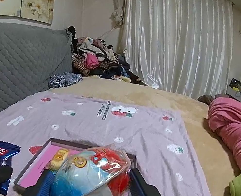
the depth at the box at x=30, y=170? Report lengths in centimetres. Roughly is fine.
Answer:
It's 34cm away.
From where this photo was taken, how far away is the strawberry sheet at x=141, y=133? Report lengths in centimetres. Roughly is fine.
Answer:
Estimated at 62cm.
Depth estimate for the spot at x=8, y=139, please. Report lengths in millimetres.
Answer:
Estimated at 437mm.
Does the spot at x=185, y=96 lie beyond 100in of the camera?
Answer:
no
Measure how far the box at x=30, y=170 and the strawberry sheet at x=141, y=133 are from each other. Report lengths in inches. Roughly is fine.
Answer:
About 18in apart.
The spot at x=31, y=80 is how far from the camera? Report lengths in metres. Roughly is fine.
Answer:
About 1.01m.
